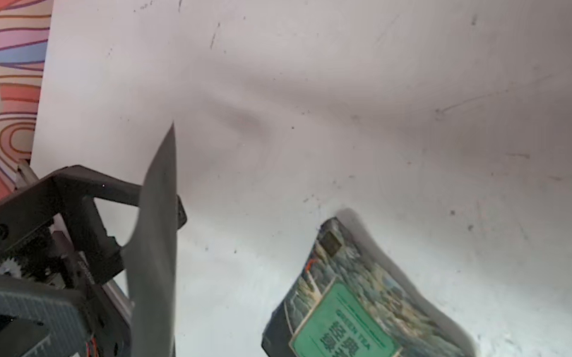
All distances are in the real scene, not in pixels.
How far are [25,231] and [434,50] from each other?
0.206 metres

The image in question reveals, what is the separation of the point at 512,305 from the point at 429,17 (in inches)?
4.34

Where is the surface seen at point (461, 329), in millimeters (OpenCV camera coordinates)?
(62, 53, 214)

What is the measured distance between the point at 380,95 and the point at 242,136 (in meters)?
0.094

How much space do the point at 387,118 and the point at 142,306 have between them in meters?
0.165

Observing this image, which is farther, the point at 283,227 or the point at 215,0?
the point at 215,0

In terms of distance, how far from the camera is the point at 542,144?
7.79 inches

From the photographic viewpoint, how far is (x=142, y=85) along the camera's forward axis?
39.3cm

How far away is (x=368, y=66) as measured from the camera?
9.60 inches

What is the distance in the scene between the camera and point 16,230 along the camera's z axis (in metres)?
0.213

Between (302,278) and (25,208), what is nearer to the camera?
(25,208)

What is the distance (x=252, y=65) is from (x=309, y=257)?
0.376ft

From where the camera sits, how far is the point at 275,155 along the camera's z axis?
28.3 centimetres

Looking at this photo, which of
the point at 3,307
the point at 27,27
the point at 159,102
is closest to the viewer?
the point at 3,307

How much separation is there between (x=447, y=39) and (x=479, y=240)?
0.250ft

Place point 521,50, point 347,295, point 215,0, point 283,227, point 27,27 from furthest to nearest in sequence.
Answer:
point 27,27
point 215,0
point 283,227
point 347,295
point 521,50

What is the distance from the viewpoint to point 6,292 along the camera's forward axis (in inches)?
5.98

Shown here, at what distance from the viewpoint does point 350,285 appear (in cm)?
23.7

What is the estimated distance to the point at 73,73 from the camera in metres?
0.505

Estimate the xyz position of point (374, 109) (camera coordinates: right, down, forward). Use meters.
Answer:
(0.037, -0.031, 0.241)

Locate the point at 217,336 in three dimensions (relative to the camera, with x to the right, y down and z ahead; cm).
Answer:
(-4.7, 9.5, 31.4)

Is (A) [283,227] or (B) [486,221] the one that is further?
(A) [283,227]

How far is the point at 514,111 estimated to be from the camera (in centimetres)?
20.4
